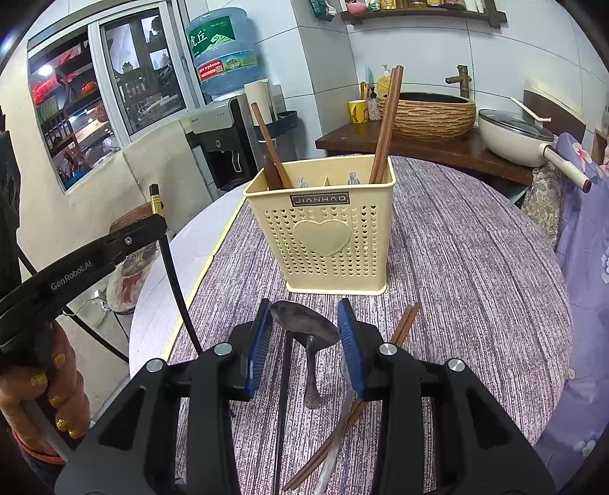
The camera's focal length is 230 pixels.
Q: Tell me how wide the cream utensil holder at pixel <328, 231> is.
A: 5.1 inches.
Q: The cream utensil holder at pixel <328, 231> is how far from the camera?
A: 8.7 inches.
